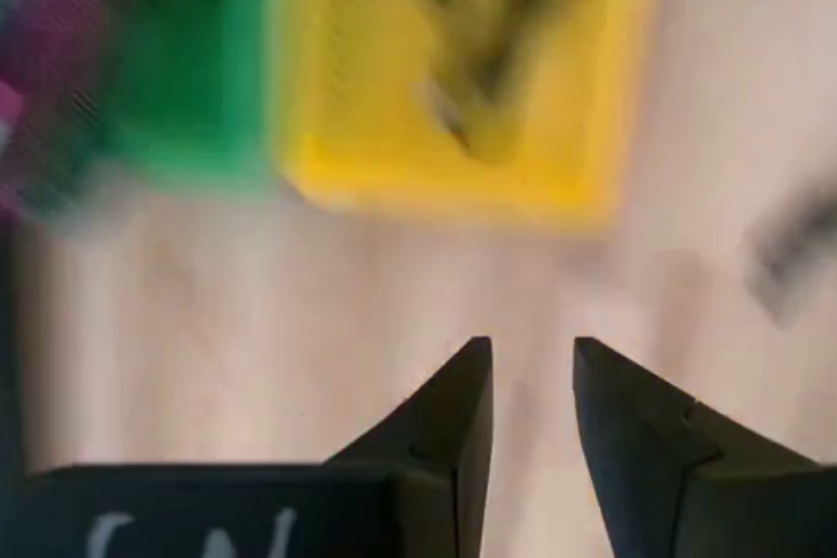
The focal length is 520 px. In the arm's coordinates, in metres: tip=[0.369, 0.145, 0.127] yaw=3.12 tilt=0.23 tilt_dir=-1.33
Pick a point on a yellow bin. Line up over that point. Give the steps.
Yellow bin: at (454, 98)
Where the gripper would land: (529, 278)
Offset right in the image ≈ -0.032 m
Offset up in the image ≈ 0.078 m
Image right, in the arm's axes = (cos(yaw), sin(yaw)) = (cos(3.12), sin(3.12)) = (-1.000, 0.022)
Image up, in the arm's axes = (-sin(yaw), cos(yaw)) = (-0.022, -1.000)
Move = offset right × image right + offset up × image up = -0.032 × (-1.000, 0.022) + 0.078 × (-0.022, -1.000) = (0.030, -0.079) m
Goal = tip + move = (0.369, 0.145) + (0.030, -0.079) = (0.399, 0.066) m
Length of the move = √(0.030² + (-0.079)²) = 0.085 m
Already lined up (within 0.02 m)? 0.085 ≥ 0.02, so no
